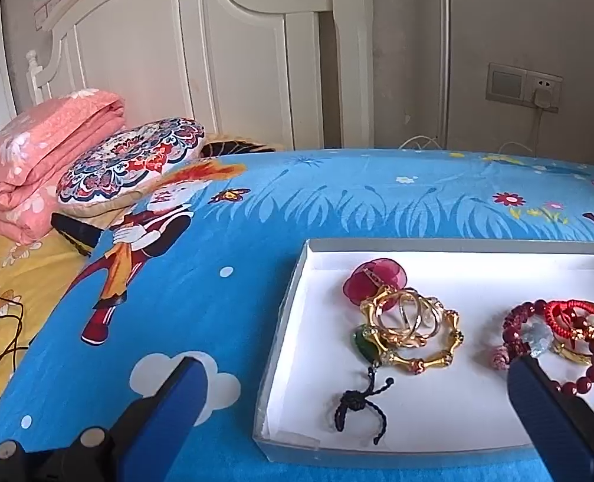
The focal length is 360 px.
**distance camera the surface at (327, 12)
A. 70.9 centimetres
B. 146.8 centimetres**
A. 70.9 centimetres

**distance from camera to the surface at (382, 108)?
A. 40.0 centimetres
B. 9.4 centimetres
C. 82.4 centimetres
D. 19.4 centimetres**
C. 82.4 centimetres

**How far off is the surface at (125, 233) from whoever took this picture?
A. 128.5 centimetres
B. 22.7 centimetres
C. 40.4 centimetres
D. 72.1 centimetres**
C. 40.4 centimetres

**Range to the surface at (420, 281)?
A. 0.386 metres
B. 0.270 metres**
B. 0.270 metres

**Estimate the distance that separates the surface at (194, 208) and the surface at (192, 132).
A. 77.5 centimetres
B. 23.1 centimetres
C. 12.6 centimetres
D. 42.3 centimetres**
D. 42.3 centimetres

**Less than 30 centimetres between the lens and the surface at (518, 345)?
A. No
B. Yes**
B. Yes

